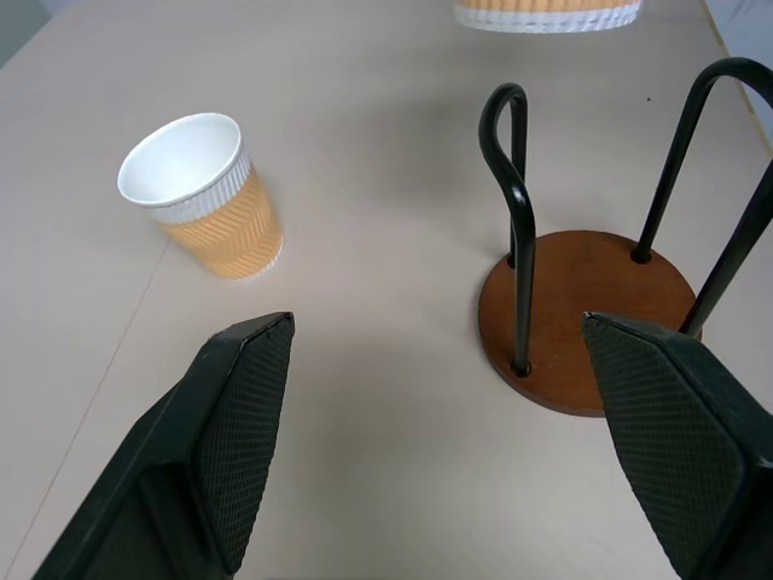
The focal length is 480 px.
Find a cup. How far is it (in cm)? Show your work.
Position in the image: (191, 174)
Edge pixels: (165, 126), (229, 277)
Size in pixels = √((229 − 165)² + (277 − 126)²) = 164 px
Actual size ≈ 10.1 cm
Depth = focal length × actual size / size in pixels = 480 × 10.1 / 164 = 29.6 cm
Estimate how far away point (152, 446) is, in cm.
6.0
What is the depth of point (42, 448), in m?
0.29
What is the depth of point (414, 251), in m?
0.30
